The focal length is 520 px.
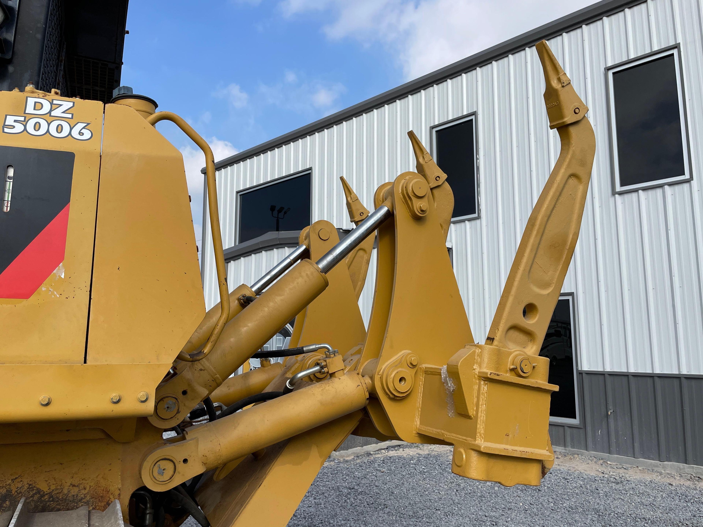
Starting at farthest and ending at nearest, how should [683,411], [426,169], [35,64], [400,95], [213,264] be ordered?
1. [213,264]
2. [400,95]
3. [683,411]
4. [426,169]
5. [35,64]

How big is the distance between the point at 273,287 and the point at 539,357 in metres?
1.26

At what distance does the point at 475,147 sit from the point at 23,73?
7.76m

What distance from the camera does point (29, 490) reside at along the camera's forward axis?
1.83 meters

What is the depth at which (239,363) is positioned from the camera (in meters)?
2.25

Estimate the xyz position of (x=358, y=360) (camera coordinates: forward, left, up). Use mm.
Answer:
(2543, -34, -472)

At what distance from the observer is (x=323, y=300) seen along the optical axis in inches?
149

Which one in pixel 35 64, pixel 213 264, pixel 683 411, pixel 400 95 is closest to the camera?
pixel 35 64

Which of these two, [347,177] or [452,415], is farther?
[347,177]

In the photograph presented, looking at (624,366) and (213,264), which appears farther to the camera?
(213,264)

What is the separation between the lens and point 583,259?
767cm

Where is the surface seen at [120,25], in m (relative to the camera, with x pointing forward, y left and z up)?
(3.45, 1.53, 1.58)

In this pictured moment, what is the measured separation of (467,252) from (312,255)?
218 inches

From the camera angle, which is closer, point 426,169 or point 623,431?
point 426,169

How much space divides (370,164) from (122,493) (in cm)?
896

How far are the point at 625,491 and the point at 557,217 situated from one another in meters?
4.77

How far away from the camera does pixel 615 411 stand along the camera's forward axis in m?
7.20

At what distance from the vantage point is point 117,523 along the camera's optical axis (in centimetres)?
160

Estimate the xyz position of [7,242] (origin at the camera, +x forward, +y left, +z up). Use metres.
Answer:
(1.60, 1.06, 0.06)

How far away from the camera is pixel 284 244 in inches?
369

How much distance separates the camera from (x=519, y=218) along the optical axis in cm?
828

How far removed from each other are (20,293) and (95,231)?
29 centimetres

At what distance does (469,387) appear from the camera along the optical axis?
7.16 feet
